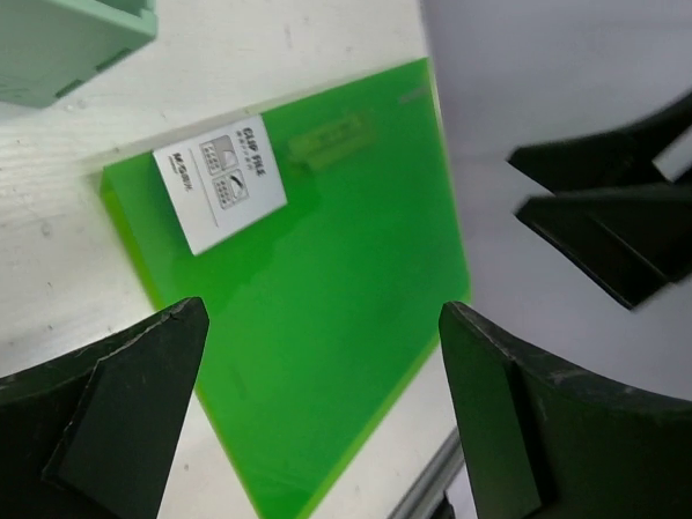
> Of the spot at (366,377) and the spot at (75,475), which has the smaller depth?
That's the spot at (75,475).
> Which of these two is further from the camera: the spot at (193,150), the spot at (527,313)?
The farther one is the spot at (527,313).
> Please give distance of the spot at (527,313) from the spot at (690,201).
About 329 millimetres.
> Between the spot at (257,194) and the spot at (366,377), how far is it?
Somewhere around 170 millimetres.
